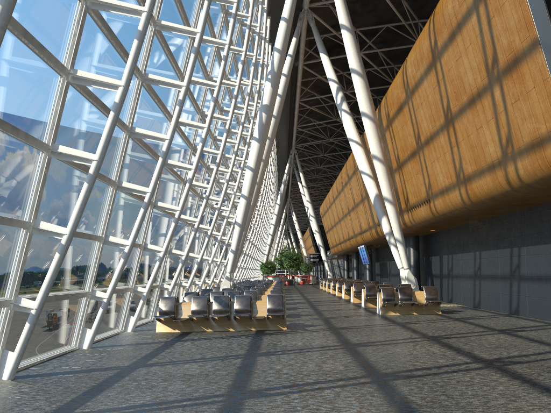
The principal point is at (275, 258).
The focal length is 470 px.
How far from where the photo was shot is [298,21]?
23.5m

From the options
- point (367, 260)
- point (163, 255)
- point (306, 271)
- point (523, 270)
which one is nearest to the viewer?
point (163, 255)

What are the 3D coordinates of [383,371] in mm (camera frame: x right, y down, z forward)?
(1515, 1585, 6631)

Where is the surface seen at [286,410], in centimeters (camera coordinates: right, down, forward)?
(11, 156, 488)

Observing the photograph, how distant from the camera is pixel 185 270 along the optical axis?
18398mm

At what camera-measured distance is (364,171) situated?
21452mm

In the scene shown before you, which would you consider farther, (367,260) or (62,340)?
(367,260)

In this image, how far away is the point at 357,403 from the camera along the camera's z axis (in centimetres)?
505

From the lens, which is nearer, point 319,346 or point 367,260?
point 319,346

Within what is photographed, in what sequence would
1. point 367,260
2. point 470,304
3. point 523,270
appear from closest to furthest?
1. point 523,270
2. point 470,304
3. point 367,260

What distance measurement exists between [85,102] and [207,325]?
6097 millimetres

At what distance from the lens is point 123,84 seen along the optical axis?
6.72 metres

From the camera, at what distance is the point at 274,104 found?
60.3 feet

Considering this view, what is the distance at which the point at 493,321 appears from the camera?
12.5 metres

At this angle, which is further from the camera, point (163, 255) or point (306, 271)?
point (306, 271)

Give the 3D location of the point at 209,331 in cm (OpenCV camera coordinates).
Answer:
(-164, 182, 1172)

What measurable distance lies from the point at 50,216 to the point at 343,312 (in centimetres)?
1102

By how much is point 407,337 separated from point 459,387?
4.33m

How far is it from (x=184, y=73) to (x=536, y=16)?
26.1 feet

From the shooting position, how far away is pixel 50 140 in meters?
6.77

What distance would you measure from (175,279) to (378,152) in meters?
9.40

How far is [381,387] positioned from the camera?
5.72 m

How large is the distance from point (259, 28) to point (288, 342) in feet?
43.1
